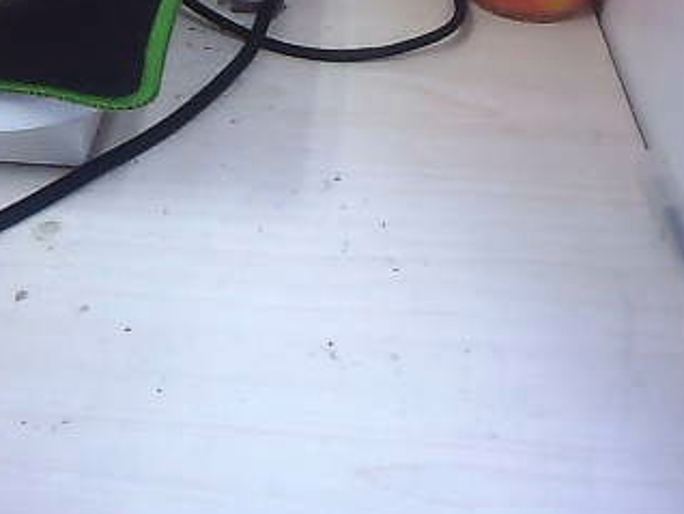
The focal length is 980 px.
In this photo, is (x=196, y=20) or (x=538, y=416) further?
(x=196, y=20)

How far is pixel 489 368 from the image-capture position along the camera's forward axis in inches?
11.35

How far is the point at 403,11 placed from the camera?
42.8 cm

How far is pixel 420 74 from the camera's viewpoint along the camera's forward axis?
39.4 cm

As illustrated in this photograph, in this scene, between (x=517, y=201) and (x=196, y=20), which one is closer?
(x=517, y=201)

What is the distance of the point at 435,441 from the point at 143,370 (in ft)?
0.271

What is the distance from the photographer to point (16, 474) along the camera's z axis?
0.250 metres

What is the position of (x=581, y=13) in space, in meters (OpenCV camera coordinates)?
(0.108, -0.110, 0.439)

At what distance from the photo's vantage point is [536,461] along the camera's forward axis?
268 mm

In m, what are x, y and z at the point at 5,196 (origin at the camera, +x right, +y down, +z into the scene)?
(-0.112, -0.020, 0.321)

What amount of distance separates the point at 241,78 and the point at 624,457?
0.201 metres

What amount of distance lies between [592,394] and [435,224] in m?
0.077

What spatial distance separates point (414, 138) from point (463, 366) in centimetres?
10.6

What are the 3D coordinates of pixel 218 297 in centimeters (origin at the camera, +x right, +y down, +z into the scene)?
(-3.8, 1.2, 29.8)

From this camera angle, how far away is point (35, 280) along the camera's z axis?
296 mm

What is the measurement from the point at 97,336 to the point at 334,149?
0.381 ft

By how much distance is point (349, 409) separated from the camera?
0.273 m

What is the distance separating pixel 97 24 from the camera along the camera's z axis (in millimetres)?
286

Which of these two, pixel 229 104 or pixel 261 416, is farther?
pixel 229 104

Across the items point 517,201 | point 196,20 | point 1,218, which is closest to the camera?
point 1,218

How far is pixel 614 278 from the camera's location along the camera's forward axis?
31.9cm

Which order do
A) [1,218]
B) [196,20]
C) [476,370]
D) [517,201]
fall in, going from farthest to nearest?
[196,20] > [517,201] > [1,218] > [476,370]

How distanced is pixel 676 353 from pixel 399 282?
0.084 m
